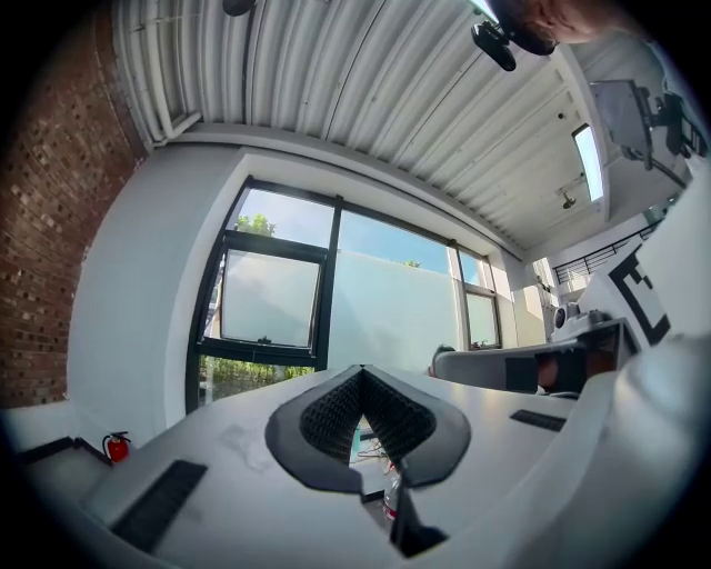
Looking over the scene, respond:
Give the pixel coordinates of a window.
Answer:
[267,299]

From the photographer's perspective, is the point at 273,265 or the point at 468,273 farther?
the point at 468,273

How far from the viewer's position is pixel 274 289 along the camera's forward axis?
1.360m

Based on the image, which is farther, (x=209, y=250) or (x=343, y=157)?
(x=343, y=157)

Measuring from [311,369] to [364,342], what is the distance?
48.8 cm

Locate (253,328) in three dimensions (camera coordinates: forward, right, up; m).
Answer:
(1.313, -0.916, -0.392)

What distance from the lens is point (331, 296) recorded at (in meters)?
1.281

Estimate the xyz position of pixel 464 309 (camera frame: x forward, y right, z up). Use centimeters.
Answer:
(187.2, 132.5, -31.9)

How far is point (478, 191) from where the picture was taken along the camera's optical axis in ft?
5.488

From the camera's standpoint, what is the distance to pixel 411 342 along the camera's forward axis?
1567 mm

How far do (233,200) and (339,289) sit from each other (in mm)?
1226

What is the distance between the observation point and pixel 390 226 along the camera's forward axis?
188.1 cm

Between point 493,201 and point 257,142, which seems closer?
point 257,142

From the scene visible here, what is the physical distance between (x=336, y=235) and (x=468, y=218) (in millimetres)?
1755

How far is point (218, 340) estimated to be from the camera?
92.9 cm

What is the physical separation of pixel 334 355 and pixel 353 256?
2.947ft

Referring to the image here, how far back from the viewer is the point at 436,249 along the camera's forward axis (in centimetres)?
210.7

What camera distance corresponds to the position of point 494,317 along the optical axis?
218.7 cm
